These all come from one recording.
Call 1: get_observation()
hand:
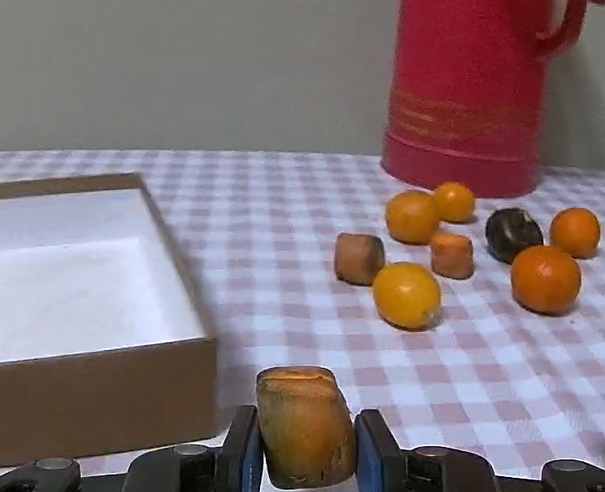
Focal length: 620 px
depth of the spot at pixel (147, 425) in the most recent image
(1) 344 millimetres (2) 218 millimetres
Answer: 2
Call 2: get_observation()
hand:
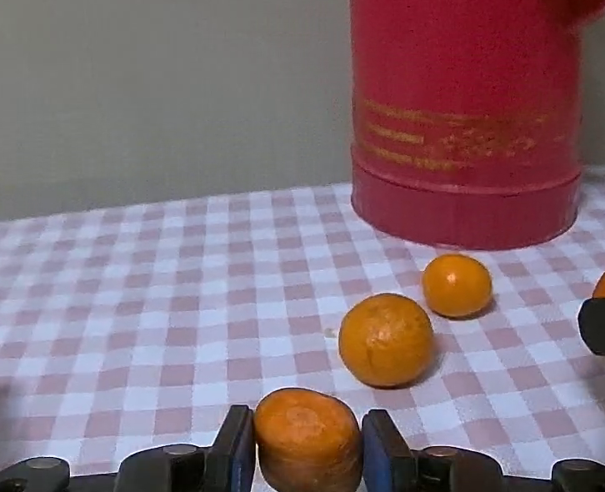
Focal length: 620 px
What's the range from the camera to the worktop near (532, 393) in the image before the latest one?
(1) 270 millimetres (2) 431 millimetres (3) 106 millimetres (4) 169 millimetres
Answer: 1
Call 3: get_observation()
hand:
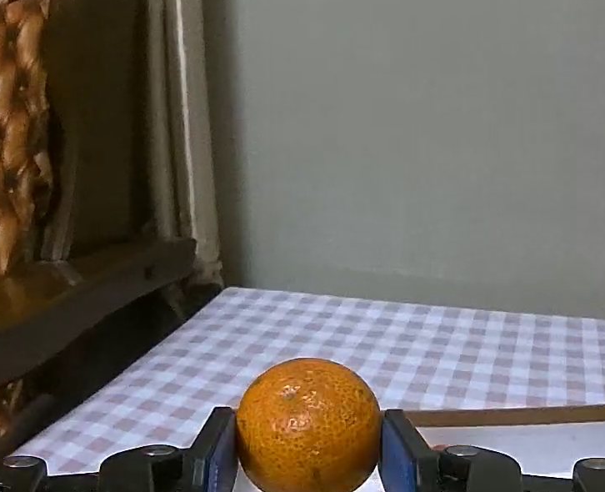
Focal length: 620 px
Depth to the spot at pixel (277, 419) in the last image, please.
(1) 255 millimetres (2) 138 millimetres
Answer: 2
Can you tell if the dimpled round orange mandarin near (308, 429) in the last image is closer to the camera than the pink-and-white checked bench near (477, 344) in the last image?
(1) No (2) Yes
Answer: 2
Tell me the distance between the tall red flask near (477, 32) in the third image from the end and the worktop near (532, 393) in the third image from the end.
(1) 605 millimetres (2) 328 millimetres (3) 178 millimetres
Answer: 2
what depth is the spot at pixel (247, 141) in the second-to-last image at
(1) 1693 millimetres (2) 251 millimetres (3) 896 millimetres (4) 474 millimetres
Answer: 4
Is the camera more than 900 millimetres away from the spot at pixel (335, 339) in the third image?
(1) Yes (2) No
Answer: 2
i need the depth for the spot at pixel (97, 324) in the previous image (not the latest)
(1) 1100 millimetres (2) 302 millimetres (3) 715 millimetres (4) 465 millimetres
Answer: 2
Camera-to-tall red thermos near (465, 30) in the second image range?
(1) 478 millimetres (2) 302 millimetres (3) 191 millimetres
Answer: 2
